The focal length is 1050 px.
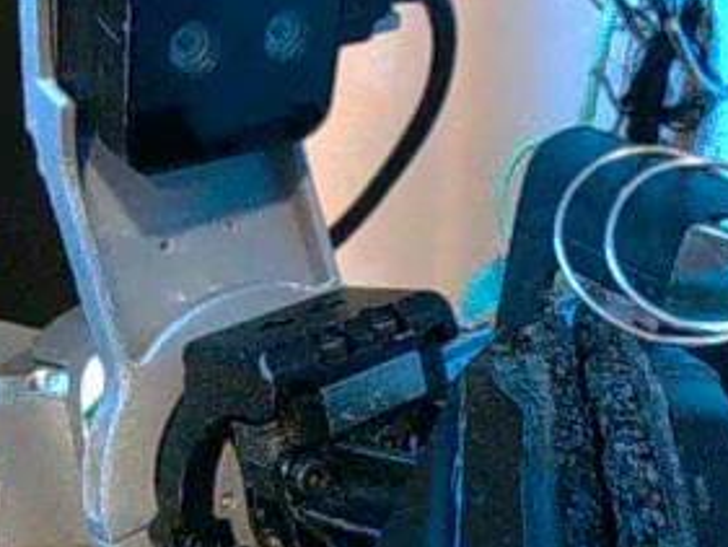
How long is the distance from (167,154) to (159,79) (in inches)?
0.49

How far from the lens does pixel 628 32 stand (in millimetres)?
272

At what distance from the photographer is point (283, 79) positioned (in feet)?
0.54

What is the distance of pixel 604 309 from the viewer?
112 millimetres

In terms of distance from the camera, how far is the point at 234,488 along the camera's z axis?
0.17 metres

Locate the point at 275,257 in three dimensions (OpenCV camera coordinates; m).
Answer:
(-0.015, -0.003, 0.184)

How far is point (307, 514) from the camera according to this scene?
14.3 cm

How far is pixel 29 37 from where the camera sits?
158 millimetres

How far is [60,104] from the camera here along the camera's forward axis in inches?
6.12

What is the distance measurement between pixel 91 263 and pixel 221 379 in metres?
0.03

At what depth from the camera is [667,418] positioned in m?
0.08

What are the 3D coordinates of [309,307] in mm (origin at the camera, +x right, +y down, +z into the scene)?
(-9, 5, 176)

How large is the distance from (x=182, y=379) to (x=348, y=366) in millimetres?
33

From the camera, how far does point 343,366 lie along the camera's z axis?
0.502ft

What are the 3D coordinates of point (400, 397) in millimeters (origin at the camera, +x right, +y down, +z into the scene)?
(6, 18, 156)

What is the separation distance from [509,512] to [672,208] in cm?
5.6
